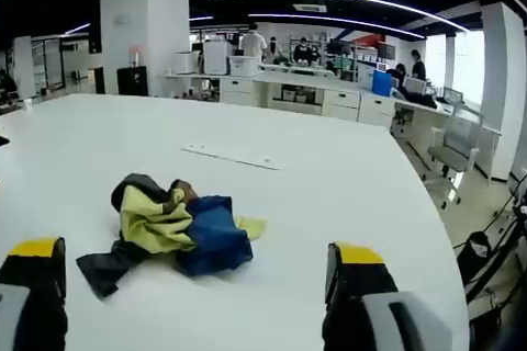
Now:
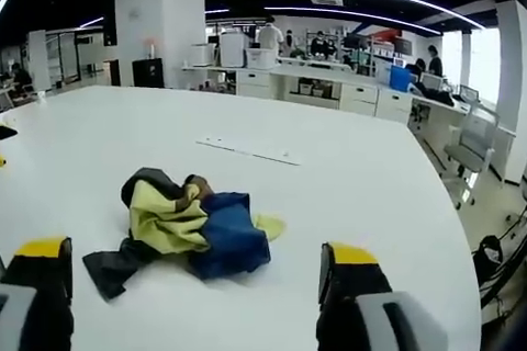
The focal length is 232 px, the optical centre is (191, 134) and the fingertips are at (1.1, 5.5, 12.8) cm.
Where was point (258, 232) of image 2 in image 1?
[239, 232]
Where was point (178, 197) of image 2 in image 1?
[165, 201]
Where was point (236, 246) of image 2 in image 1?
[219, 245]
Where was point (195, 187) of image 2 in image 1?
[181, 191]
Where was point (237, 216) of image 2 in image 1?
[220, 217]
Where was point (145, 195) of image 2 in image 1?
[134, 199]
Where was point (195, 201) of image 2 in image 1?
[181, 204]
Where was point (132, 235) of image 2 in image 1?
[122, 236]
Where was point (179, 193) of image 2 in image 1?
[166, 197]
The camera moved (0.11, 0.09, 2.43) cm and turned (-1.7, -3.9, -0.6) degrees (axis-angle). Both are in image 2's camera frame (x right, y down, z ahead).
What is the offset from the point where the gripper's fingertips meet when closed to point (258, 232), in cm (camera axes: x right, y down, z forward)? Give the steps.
In image 1: (239, 232)
Lens distortion: too large to triangulate
Depth ~ 25.9 cm
Right of the camera ~ 8.2 cm
Down from the camera ~ 12.1 cm
From the fingertips = (right, down, depth) - fingertips = (8.2, 12.1, 25.9) - (1.1, 5.5, 12.8) = (7.1, 6.6, 13.1) cm
Is that point where the fingertips would close? no
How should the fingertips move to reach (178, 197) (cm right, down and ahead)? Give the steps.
In image 1: (165, 201)
Lens distortion: small
Without the rotation = (165, 201) rotated by (1.7, 3.9, 0.6) degrees = (180, 193)
Parallax in y = 193 - 197 = -4 px, too small to triangulate
Depth ~ 32.4 cm
Right of the camera ~ -1.8 cm
Down from the camera ~ 9.1 cm
From the fingertips = (right, down, depth) - fingertips = (-1.8, 9.1, 32.4) - (1.1, 5.5, 12.8) = (-2.9, 3.6, 19.6) cm
Is that point where the fingertips would close? no
